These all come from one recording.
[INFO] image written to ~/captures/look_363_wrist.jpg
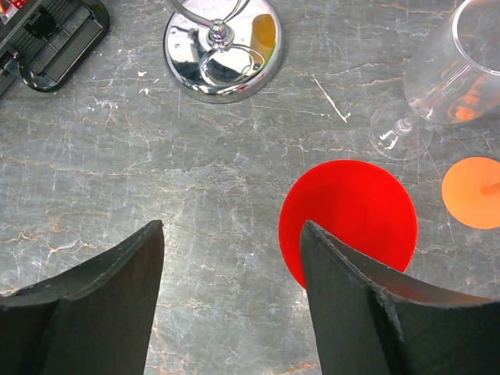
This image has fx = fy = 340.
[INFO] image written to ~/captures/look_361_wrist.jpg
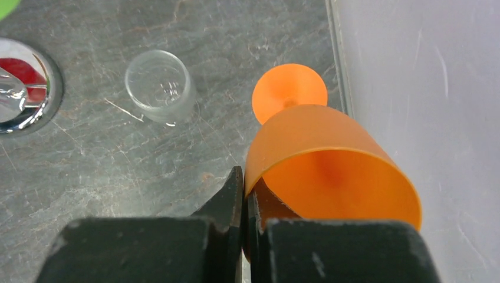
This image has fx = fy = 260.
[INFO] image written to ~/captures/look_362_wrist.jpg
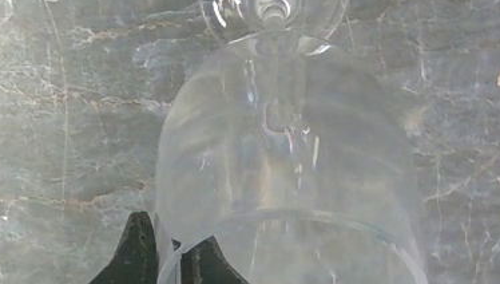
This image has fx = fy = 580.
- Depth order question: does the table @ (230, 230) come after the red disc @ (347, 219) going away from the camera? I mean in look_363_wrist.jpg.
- Yes.
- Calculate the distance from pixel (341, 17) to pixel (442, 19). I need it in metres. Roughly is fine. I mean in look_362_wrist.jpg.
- 0.05 m.
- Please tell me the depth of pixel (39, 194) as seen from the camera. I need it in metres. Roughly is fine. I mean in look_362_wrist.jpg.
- 0.31 m.
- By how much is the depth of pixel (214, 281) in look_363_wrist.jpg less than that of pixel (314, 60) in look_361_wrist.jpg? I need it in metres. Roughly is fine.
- 0.10 m.
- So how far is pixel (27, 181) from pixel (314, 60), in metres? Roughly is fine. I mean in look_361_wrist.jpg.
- 0.50 m.
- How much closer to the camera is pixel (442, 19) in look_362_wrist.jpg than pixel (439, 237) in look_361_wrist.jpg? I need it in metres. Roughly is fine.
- 0.05 m.
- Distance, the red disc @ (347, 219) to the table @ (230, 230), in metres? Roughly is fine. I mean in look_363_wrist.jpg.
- 0.18 m.
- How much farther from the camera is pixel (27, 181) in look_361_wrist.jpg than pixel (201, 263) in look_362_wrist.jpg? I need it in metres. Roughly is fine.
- 0.27 m.
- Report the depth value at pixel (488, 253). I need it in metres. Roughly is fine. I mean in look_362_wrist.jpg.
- 0.35 m.
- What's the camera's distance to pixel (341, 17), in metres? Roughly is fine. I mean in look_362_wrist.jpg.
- 0.29 m.
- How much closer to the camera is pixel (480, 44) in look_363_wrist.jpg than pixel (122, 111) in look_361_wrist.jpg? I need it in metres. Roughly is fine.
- 0.19 m.
